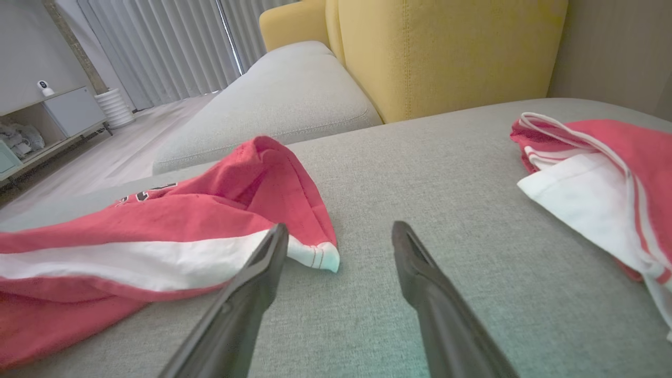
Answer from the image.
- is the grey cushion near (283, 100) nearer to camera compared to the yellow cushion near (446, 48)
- Nope.
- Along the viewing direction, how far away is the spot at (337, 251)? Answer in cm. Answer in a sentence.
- In this image, the depth of the spot at (337, 251) is roughly 18 centimeters.
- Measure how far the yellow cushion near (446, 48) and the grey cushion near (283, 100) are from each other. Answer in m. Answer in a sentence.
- The distance separating the yellow cushion near (446, 48) and the grey cushion near (283, 100) is roughly 0.39 meters.
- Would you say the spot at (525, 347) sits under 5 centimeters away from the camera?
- Nope.
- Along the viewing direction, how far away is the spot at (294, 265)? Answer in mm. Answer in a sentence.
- Looking through the camera, the spot at (294, 265) is about 179 millimeters away.
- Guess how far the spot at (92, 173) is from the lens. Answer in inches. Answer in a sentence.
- The spot at (92, 173) is at a depth of 68 inches.
